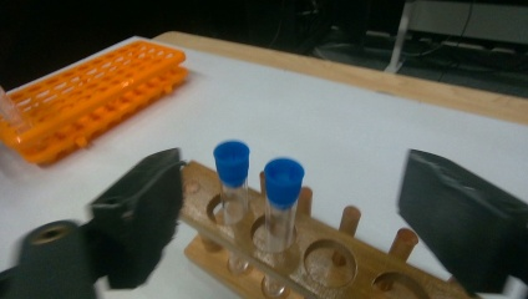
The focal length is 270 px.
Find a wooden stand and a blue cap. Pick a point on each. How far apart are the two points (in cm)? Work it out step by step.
Wooden stand: at (330, 267), depth: about 12.2 cm
Blue cap: at (232, 151), depth: about 12.6 cm
Gap across the image: about 6.9 cm
Depth gap = 12.6 - 12.2 = 0.4 cm
Distance = sqrt(gap across the image^2 + depth gap^2) = sqrt(6.9^2 + 0.4^2) = 6.9 cm
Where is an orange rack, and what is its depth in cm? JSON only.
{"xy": [74, 104], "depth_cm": 32.1}
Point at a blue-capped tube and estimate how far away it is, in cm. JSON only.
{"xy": [283, 170], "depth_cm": 11.4}
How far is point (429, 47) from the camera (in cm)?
177.3
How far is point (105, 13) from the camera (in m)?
1.173
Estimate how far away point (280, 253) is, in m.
0.127
